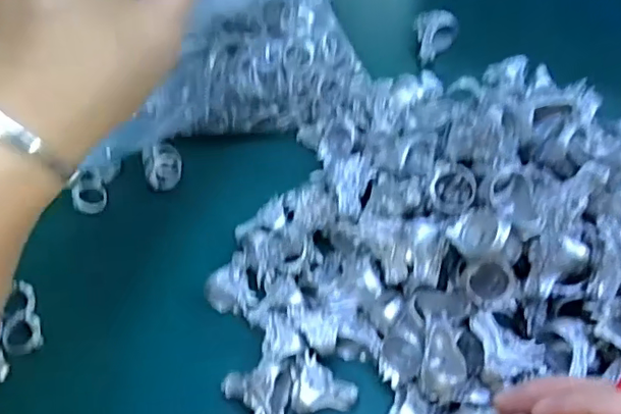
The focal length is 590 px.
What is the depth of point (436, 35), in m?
0.456
